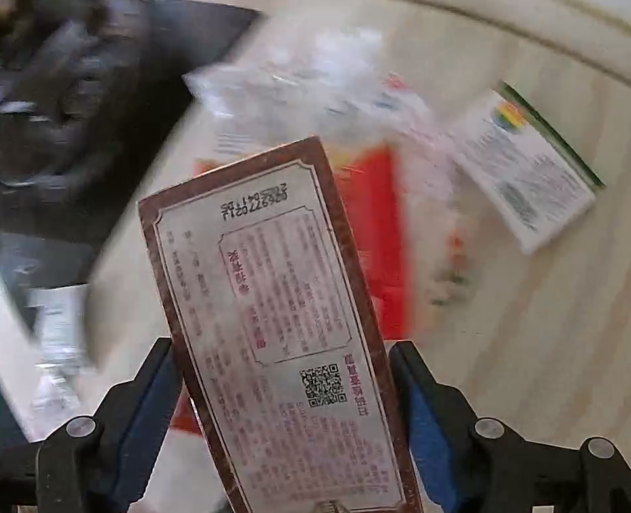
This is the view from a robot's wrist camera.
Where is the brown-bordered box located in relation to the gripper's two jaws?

Between the two jaws.

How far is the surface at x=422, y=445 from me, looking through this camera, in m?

0.085

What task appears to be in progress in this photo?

A gripper appears to be picking up or moving an item among several packages on a light wooden surface.

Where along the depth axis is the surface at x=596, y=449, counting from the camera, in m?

0.066

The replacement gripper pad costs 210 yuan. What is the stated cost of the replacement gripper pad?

210 yuan.

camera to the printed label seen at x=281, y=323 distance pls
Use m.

0.096

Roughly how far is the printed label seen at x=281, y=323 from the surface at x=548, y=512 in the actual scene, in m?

0.188

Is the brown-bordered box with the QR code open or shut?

It appears shut.

